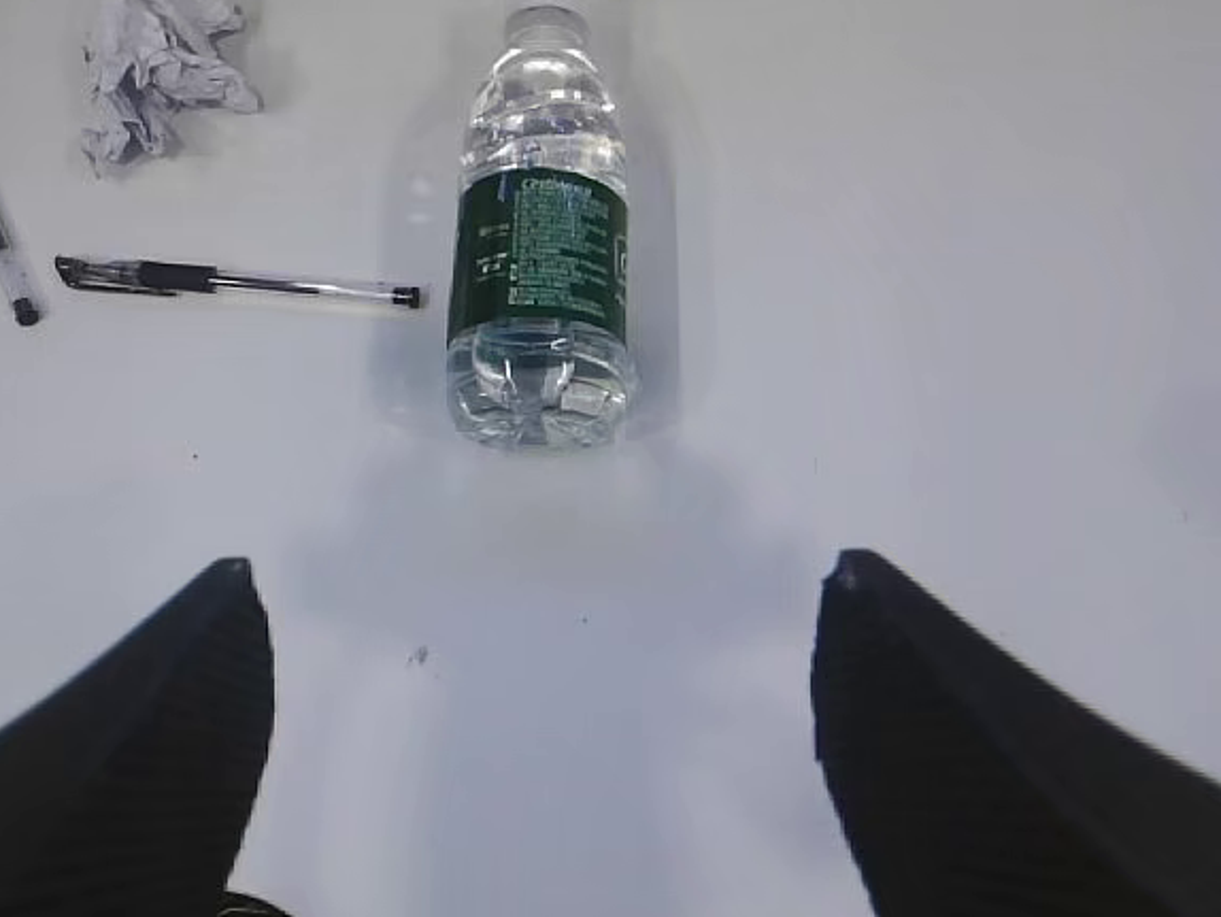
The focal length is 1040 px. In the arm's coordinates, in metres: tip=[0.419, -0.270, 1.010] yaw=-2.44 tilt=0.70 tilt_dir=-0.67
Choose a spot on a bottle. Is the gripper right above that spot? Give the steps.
Bottle: pixel (537, 362)
Spot straight below the gripper: (638, 620)
Gap right in the image ≈ -0.026 m
Gap up in the image ≈ 0.077 m
Image right, in the arm's axes = (cos(yaw), sin(yaw)) = (cos(-2.44), sin(-2.44)) = (-0.764, -0.645)
Image up, in the arm's axes = (-sin(yaw), cos(yaw)) = (0.645, -0.764)
Move = gap right · image right + gap up · image up = -0.026 · (-0.764, -0.645) + 0.077 · (0.645, -0.764) = (0.070, -0.042) m
New position = tip + move = (0.419, -0.270) + (0.070, -0.042) = (0.489, -0.312) m
Length of the move = √(0.070² + (-0.042)²) = 0.082 m
Lined up (within 0.02 m)? 0.082 ≥ 0.02, so no
